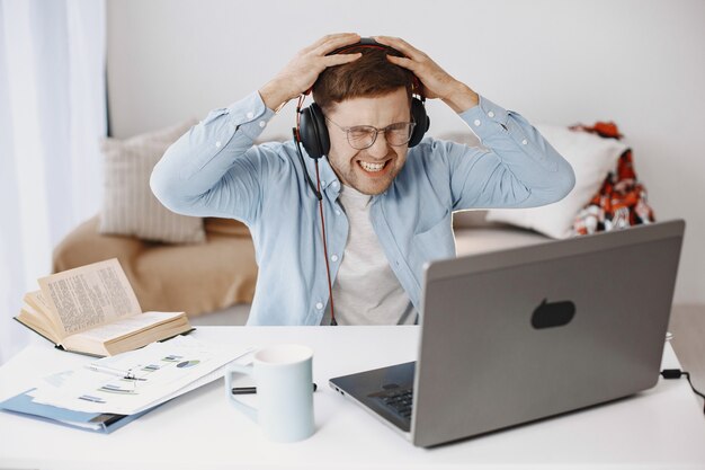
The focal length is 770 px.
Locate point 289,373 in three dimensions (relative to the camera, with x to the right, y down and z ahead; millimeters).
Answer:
(-79, 175, 964)

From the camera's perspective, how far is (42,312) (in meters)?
1.38

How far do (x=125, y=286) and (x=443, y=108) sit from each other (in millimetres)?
2514

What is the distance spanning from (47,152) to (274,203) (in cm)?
171

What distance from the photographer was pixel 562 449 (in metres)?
0.95

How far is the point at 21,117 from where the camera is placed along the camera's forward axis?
2.74 meters

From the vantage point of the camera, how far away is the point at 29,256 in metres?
2.80

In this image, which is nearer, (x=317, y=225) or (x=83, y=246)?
(x=317, y=225)

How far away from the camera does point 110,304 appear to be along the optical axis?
1.42 m

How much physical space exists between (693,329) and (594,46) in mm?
1358

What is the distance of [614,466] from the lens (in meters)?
0.91

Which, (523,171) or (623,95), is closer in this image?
(523,171)

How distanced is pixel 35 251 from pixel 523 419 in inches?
91.4

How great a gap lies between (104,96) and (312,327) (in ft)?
8.73

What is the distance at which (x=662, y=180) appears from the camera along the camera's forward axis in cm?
362

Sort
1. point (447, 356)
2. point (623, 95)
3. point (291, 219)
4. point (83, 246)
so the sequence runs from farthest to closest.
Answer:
point (623, 95) → point (83, 246) → point (291, 219) → point (447, 356)

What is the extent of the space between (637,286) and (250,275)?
2.16 meters

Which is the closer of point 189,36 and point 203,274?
point 203,274

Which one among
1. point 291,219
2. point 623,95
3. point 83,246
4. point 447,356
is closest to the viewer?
point 447,356

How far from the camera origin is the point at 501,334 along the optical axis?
0.92 meters

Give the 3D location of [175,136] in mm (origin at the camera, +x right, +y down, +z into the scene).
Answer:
(-782, -432, 3373)

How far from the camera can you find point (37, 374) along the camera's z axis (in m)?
1.24

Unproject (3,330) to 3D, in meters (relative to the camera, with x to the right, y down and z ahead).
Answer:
(-1.18, 0.32, 2.60)
